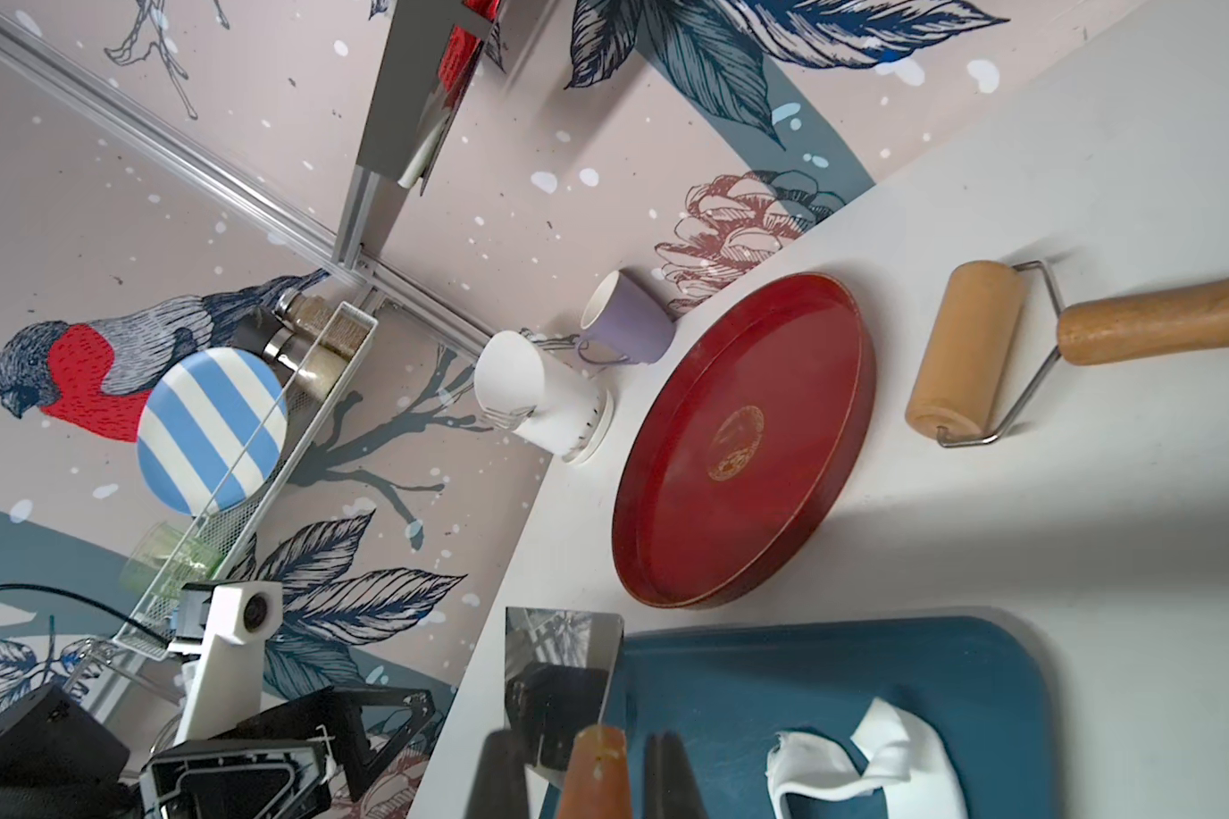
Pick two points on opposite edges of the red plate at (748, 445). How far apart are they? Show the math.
Real size ≈ 29.3 cm
Opposite edges: (656, 607), (839, 284)
Apparent size = √((839 − 656)² + (607 − 284)²) = 371 px
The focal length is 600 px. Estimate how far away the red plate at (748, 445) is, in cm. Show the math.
Distance from the camera = focal length × real size ÷ apparent size = 600 × 29.3 ÷ 371 = 47.4 cm
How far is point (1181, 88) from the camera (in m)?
0.337
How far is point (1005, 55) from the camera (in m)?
0.455
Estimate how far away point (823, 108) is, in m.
0.540
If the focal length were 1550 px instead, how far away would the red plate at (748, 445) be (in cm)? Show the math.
Distance from the camera = focal length × real size ÷ apparent size = 1550 × 29.3 ÷ 371 = 122.4 cm
